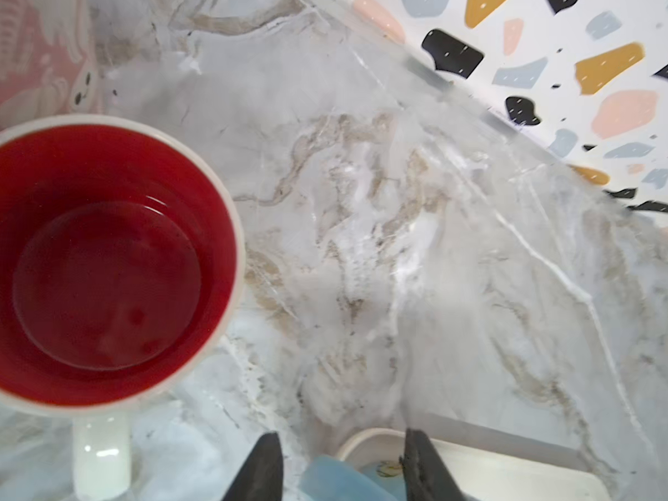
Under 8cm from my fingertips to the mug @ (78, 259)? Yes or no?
no
